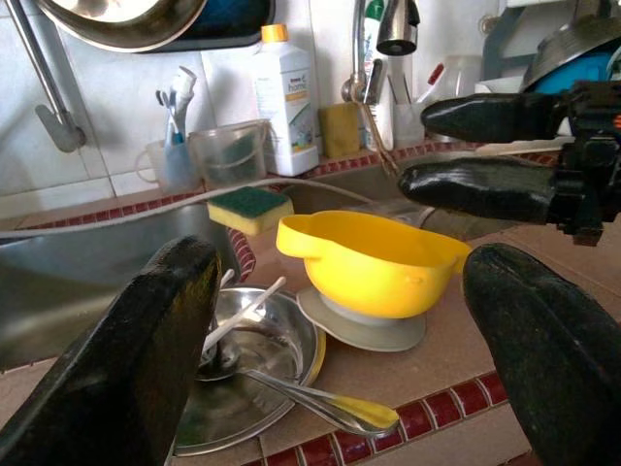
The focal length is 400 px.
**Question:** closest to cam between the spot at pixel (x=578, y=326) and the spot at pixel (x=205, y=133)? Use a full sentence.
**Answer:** In this photo, of the spot at pixel (x=578, y=326) and the spot at pixel (x=205, y=133), the one closer to the camera is the spot at pixel (x=578, y=326).

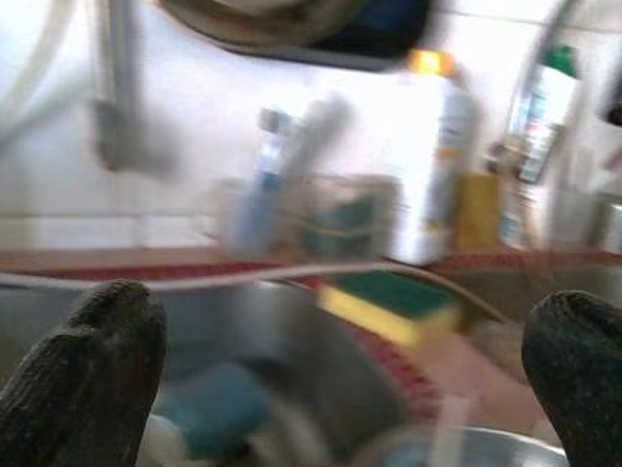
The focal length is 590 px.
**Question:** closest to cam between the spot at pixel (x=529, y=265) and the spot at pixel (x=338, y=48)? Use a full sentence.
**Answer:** In this photo, of the spot at pixel (x=529, y=265) and the spot at pixel (x=338, y=48), the one closer to the camera is the spot at pixel (x=338, y=48).

